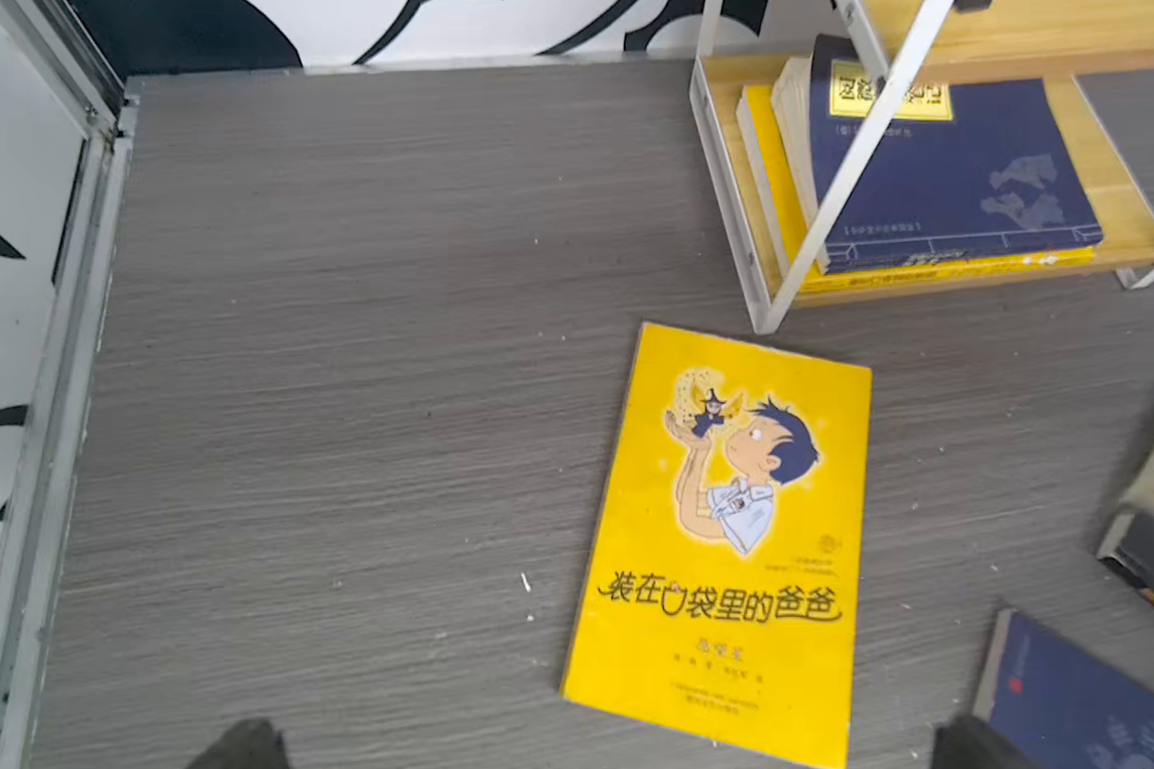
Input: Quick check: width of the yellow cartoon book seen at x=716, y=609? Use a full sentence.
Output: The yellow cartoon book seen at x=716, y=609 is roughly 143 mm across.
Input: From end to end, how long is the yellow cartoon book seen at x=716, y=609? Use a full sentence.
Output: Physically, the yellow cartoon book seen at x=716, y=609 is about 209 mm in length.
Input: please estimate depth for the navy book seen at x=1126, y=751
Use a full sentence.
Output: The estimated depth of the navy book seen at x=1126, y=751 from the camera is 355 mm.
